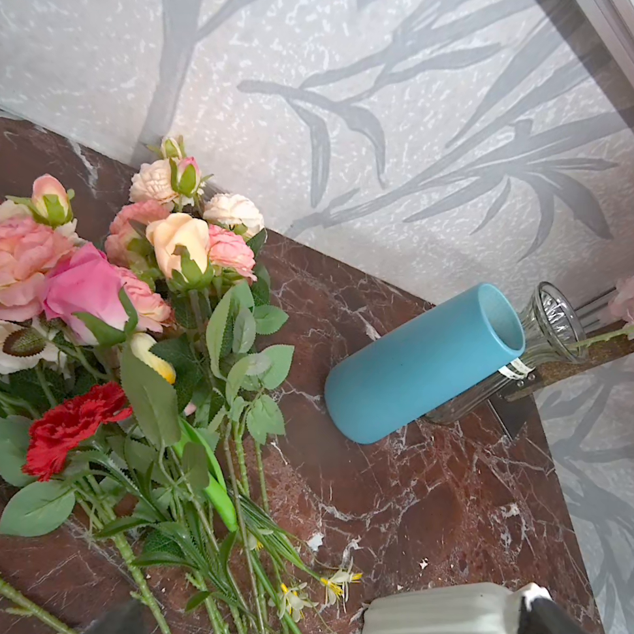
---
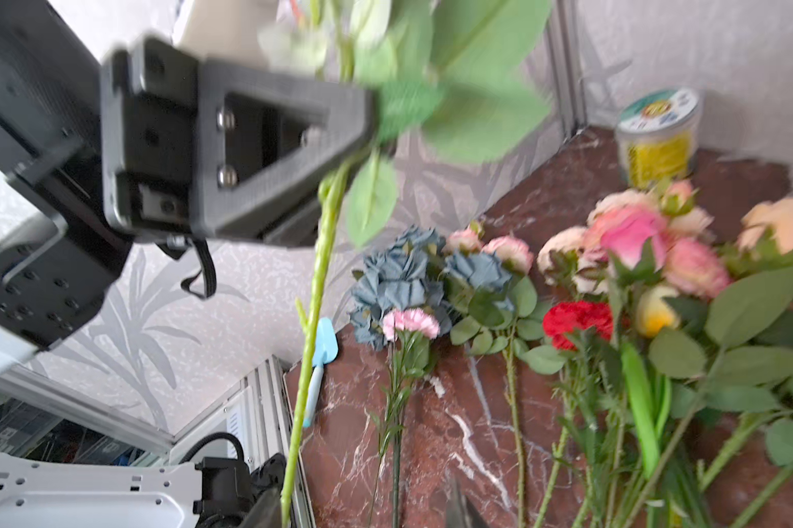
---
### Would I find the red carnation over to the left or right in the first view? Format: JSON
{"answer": "left"}

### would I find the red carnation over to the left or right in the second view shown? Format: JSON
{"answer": "right"}

